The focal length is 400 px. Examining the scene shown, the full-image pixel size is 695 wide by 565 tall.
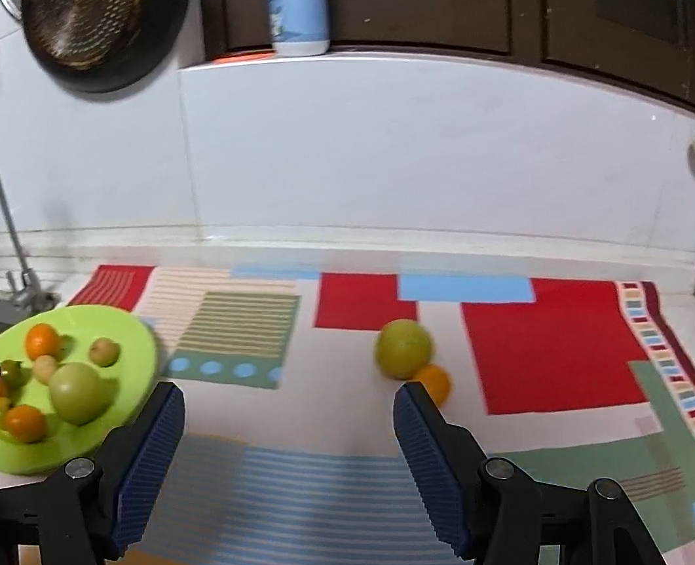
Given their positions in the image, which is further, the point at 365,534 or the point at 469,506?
the point at 365,534

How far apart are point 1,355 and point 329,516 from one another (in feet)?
1.185

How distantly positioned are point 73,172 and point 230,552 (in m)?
0.479

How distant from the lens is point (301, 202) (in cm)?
44.3

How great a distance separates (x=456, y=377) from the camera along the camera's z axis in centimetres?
33.9

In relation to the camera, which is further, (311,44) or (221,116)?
(221,116)

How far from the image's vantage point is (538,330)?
1.273 ft

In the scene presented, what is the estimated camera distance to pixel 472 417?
301mm

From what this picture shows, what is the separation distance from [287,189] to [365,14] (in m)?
0.229

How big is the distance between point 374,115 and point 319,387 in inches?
10.61

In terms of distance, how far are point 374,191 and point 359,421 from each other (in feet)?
0.808

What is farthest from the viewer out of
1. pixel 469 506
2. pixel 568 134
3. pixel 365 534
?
pixel 568 134

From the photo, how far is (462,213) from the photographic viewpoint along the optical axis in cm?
44.1

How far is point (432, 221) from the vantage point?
448 millimetres

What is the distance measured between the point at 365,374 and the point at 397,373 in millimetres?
33

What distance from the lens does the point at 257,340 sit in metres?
0.375

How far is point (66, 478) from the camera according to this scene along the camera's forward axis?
2.41 inches

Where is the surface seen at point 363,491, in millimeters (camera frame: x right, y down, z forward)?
(15, 138, 244)

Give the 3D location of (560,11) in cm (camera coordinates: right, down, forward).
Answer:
(27.7, -32.5, 36.3)

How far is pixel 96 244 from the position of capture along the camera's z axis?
46.4cm

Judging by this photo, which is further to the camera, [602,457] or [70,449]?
[602,457]

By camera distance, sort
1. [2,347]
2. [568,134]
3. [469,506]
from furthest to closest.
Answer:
[568,134] > [2,347] > [469,506]

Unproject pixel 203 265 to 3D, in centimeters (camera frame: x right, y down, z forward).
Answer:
(-17.4, -2.0, 46.8)
